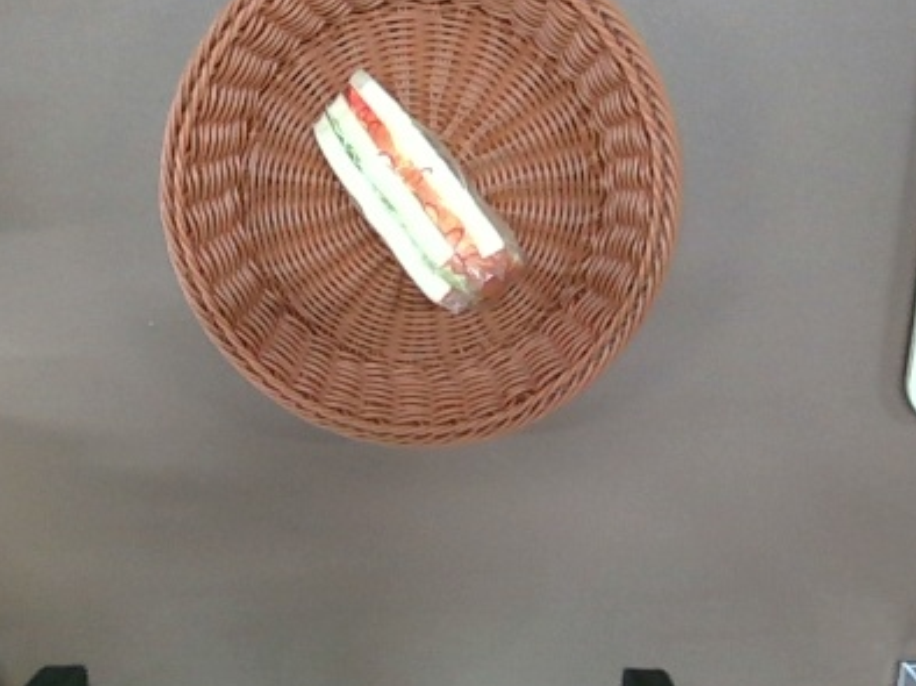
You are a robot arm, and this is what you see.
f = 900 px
Return the name of the smaller real object: the sandwich located at 417,194 or the round reddish-brown wicker basket located at 263,289.
sandwich

With the wrist camera held in place, toward which side should the round reddish-brown wicker basket located at 263,289 be moved to centre it horizontally in the image?
right

Which direction, right or left, gets the round reddish-brown wicker basket located at 263,289 over to the sandwich located at 417,194?
right

